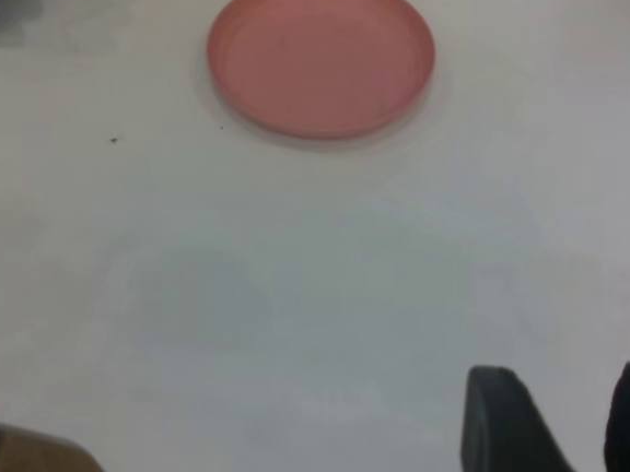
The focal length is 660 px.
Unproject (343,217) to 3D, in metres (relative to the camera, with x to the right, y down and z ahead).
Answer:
(0.023, -0.014, 0.521)

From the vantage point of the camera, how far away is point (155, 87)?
591mm

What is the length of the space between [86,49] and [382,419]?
0.425 meters

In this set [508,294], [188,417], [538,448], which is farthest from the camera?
[508,294]

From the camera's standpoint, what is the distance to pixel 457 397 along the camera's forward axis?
0.447m

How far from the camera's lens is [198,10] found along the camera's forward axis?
2.116 feet

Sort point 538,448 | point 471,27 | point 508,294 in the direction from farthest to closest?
point 471,27 → point 508,294 → point 538,448

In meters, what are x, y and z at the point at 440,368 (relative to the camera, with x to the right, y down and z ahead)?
(0.085, 0.091, 0.457)

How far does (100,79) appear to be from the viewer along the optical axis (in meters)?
0.594

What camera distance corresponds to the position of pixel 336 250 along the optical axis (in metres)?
0.505

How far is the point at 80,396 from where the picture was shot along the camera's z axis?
441 mm

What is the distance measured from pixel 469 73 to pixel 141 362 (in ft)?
1.242

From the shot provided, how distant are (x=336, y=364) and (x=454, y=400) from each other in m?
0.082

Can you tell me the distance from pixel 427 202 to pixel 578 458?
21.2 cm

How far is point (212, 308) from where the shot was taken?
0.478 meters

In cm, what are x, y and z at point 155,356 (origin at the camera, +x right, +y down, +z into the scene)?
(-11.0, 8.4, 45.7)

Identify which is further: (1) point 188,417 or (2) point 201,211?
(2) point 201,211

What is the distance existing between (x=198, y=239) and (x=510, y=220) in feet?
0.793

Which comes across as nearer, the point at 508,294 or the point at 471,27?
the point at 508,294

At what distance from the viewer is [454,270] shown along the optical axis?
0.498 metres

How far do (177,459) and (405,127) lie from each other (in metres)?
0.324

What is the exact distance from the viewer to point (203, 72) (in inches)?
23.68
